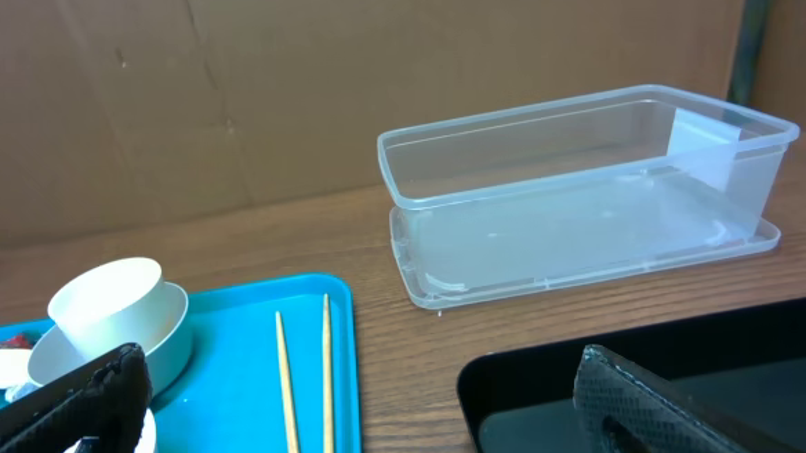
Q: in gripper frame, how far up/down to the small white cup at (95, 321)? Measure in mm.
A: 126 down
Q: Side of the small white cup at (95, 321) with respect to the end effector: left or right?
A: left
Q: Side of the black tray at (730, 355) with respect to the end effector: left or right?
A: right
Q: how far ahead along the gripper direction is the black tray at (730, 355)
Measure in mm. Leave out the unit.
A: 141
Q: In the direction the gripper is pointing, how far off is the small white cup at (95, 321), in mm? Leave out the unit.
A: 168
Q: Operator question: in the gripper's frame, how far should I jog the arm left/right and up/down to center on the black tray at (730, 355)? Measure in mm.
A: 229 right, 128 down
